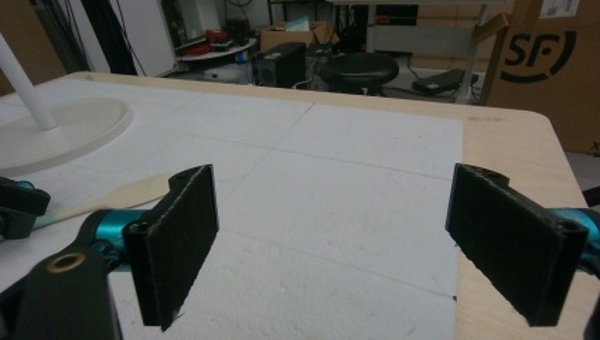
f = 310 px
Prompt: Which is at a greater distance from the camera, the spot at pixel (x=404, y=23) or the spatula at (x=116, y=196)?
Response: The spot at pixel (x=404, y=23)

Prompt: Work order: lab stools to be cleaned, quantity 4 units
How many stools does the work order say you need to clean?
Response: 4 units

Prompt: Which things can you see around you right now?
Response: I can see my two black gripper fingers, a table with a white covering, a pale spatula-like utensil, a round white base with a pole, a dark round stool and some cardboard boxes.

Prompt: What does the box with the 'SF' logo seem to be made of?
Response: Cardboard

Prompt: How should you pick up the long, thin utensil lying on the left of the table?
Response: Grip it gently across its narrow part

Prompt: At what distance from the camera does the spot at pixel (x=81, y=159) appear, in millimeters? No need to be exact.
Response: Roughly 369 mm

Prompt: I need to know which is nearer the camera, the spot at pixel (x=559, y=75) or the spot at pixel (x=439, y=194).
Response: The spot at pixel (x=439, y=194)

